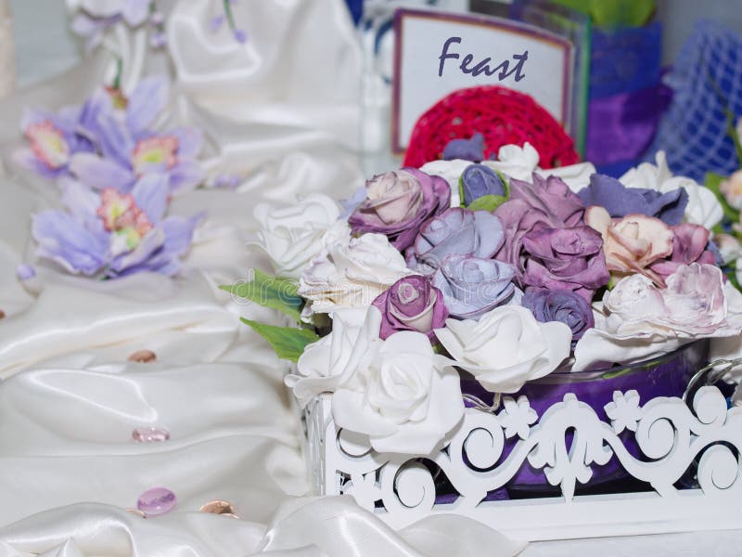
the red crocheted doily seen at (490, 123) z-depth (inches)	35.7
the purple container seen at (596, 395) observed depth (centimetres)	75.1
